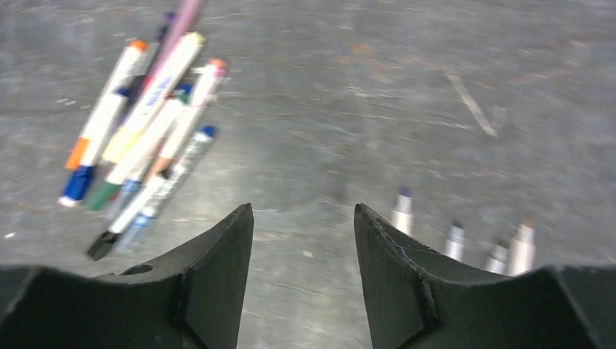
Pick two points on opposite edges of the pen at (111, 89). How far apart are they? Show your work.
True size ≈ 12.4 cm
Edge pixels: (68, 169), (139, 40)
Size in pixels = sqrt((139 - 68)^2 + (169 - 40)^2) = 147 px
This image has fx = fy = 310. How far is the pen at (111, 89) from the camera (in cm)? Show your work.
Distance from the camera = focal length * true size / size in pixels = 310 * 12.4 / 147 = 26.1 cm
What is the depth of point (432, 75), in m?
0.262
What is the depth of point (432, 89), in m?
0.262
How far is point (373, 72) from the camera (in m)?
0.263
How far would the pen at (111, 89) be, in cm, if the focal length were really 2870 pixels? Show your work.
Distance from the camera = focal length * true size / size in pixels = 2870 * 12.4 / 147 = 242.1 cm
